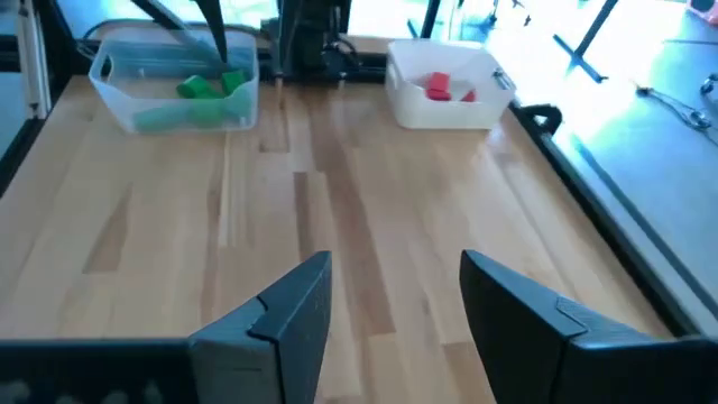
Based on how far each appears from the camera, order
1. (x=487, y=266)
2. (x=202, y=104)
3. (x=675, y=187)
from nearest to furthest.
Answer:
1. (x=487, y=266)
2. (x=202, y=104)
3. (x=675, y=187)

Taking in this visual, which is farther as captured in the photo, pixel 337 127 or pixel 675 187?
pixel 675 187

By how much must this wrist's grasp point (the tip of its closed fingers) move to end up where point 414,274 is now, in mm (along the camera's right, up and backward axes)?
(44, -63, -306)

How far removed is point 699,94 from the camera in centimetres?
294.0

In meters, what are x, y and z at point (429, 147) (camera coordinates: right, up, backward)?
(0.098, 0.086, -0.571)

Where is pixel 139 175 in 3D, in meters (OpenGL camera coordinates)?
(-0.277, 0.033, -0.441)

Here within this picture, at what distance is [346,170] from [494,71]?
1.101 feet

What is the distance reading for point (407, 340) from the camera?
0.364 m

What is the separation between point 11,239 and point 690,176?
9.851 feet

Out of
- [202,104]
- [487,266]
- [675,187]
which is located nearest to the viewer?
[487,266]

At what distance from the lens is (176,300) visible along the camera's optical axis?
0.352 m

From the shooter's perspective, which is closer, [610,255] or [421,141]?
[610,255]

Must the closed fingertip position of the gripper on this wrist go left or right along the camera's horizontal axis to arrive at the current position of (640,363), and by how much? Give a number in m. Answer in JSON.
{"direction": "right", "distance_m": 0.024}

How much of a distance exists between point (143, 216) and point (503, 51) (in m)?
3.154

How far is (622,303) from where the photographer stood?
43.7 centimetres

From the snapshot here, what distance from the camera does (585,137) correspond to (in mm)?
2317

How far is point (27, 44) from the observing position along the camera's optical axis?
47.3 centimetres

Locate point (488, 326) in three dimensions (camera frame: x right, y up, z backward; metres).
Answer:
(0.029, -0.029, -0.086)

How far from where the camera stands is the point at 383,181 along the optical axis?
0.506 meters

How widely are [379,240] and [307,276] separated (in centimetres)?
35.6

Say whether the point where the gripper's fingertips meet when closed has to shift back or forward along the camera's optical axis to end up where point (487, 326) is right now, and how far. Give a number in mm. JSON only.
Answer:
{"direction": "back", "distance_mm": 22}

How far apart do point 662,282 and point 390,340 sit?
357 millimetres

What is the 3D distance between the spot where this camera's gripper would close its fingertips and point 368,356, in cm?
27.1

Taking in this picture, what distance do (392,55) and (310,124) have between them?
0.569ft

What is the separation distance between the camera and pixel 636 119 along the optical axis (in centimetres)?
257.3

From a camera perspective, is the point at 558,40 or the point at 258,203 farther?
the point at 558,40

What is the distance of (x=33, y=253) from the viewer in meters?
0.358
